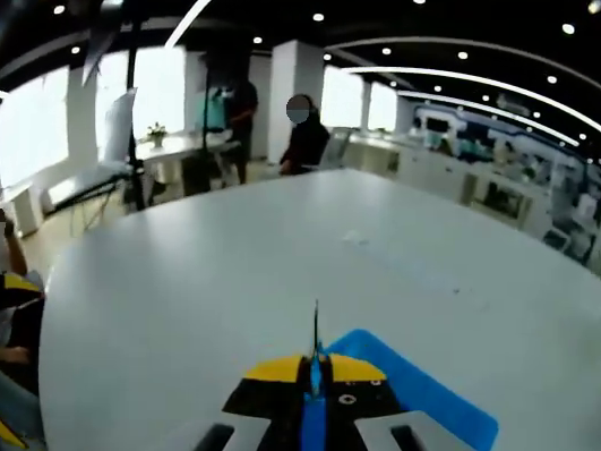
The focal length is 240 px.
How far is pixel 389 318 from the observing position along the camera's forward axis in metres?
0.281

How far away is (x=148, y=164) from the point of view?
163.2 cm

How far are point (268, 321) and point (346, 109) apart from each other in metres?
5.369

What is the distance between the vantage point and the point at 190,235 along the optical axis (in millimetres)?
461

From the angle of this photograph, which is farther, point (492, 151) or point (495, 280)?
point (492, 151)

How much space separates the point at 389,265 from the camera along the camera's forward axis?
1.290ft

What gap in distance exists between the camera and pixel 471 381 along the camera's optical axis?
0.582 feet

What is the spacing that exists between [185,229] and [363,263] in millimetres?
375

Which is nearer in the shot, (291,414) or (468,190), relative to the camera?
(291,414)

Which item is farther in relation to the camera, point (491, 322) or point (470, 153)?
point (470, 153)

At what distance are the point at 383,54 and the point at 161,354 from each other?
518.7cm

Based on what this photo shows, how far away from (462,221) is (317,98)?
3.775m

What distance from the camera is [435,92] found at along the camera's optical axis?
4.382 metres

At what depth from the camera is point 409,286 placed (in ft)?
1.120

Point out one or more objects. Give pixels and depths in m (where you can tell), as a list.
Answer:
- container (401, 394)
- table (231, 278): 0.348 m

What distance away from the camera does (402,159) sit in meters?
2.392

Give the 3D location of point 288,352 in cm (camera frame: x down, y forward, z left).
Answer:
(13.7, 23.4, 1.5)

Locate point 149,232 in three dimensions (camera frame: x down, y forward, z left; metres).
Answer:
(0.013, 0.462, 0.338)
